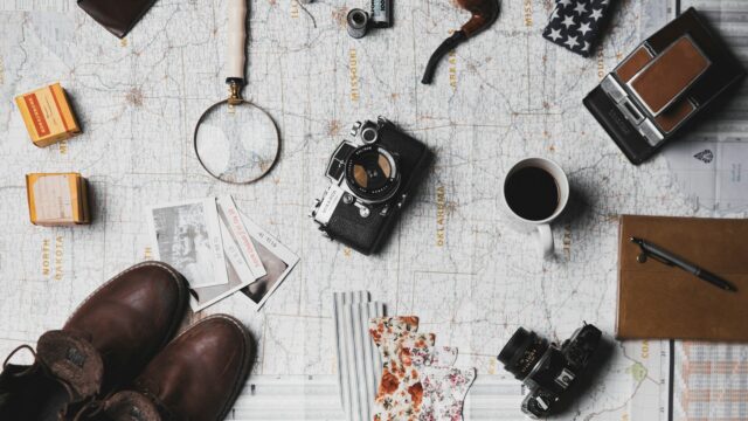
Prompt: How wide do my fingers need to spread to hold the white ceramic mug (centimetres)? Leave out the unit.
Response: 7.1

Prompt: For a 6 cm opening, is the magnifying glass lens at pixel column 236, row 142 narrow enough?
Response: Nope.

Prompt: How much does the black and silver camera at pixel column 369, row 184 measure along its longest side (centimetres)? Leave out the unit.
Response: 14.0

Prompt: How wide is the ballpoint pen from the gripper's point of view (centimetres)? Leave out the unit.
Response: 1.0

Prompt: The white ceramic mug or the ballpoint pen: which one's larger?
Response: ballpoint pen

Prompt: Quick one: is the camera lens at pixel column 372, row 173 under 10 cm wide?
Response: Yep.

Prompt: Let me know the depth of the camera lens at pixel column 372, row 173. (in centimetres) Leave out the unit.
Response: 94.0

